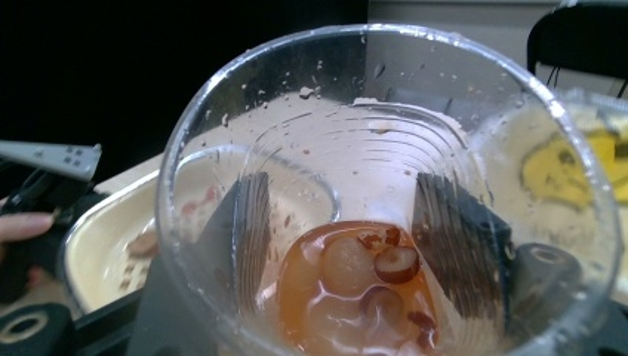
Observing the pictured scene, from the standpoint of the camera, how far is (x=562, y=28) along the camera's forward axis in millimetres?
812

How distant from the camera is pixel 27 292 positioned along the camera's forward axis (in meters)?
0.32

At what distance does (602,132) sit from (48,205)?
17.41 inches

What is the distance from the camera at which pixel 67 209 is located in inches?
11.71

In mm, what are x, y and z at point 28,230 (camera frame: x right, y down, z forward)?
(-235, 44, 264)

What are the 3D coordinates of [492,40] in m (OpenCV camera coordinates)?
(0.842, -0.643, 1.504)

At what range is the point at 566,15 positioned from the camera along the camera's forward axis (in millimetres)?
789

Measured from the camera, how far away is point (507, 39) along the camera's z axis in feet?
4.80

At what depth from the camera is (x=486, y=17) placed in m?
1.48

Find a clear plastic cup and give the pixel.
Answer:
(385, 200)

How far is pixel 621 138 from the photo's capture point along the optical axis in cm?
21.3

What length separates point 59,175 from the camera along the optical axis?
11.33 inches
